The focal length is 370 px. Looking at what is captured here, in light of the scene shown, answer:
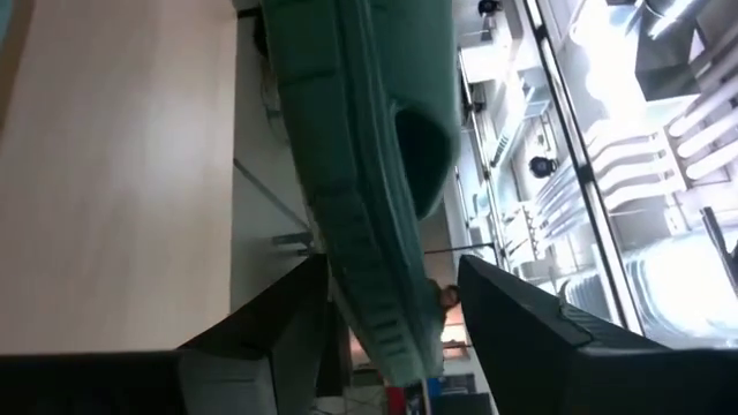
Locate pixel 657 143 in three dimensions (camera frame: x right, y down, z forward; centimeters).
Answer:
(192.3, -40.4, 245.8)

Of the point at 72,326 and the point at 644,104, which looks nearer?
the point at 72,326

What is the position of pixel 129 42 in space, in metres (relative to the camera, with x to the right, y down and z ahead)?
(-0.150, -0.103, 0.235)

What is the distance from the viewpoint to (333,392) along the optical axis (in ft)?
7.608

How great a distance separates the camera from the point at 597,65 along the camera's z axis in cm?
262.1

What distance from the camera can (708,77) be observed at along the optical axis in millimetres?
2020

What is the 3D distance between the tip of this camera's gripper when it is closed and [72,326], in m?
0.162

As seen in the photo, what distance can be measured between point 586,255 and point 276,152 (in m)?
2.936

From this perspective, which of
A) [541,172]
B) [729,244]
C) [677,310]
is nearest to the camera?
[729,244]

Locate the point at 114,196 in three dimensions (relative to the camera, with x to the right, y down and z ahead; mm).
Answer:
(-139, -5, 206)

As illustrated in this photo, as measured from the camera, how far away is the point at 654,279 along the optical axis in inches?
93.64

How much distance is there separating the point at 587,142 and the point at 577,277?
1.414m

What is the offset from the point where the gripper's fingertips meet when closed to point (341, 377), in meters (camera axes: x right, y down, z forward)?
(-0.172, 1.089, 2.291)

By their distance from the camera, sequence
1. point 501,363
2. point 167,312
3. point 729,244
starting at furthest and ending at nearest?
point 729,244
point 167,312
point 501,363

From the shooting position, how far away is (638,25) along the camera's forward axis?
2256 mm

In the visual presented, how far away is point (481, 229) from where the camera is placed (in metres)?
4.547

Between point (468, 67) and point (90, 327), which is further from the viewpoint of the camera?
point (468, 67)

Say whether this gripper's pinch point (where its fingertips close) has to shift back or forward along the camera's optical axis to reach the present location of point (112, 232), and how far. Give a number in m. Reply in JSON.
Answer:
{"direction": "forward", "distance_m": 0.091}

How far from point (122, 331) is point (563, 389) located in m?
0.217

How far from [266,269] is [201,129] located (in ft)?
8.537

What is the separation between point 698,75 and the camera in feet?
6.802

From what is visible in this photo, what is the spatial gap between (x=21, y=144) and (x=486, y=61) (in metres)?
4.503

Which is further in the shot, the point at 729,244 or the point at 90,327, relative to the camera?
the point at 729,244

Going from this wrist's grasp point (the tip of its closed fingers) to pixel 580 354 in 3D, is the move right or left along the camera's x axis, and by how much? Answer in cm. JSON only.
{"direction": "right", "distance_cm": 2.3}

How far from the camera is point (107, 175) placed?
20.3 cm

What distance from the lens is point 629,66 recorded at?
2367mm

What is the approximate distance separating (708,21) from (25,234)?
2.861 metres
